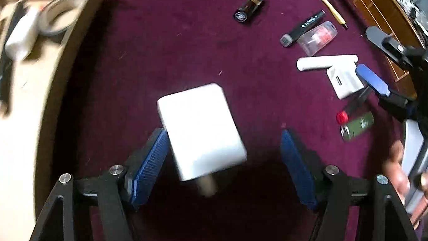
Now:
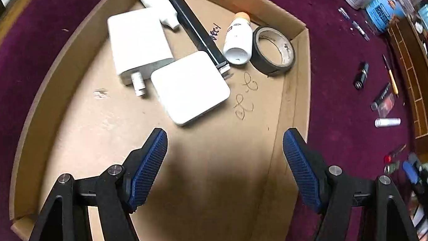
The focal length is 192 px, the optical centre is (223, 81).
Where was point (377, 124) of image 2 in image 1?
[301, 66]
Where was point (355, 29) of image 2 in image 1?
out of view
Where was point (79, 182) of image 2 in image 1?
on the gripper
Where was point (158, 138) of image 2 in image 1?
on the gripper
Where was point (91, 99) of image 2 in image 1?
out of view
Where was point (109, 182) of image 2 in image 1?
on the gripper
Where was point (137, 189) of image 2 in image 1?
on the gripper
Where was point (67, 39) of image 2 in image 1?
out of view
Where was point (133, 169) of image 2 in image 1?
on the gripper
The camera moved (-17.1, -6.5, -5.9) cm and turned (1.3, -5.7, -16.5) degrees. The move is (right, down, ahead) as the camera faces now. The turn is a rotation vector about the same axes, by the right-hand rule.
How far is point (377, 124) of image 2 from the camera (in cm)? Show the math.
In image 1: (301, 66)
Lens distortion: too large to triangulate
Depth ≈ 26.2 cm
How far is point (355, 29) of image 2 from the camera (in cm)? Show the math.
In image 1: out of view, so can't triangulate
Depth ≈ 36.4 cm
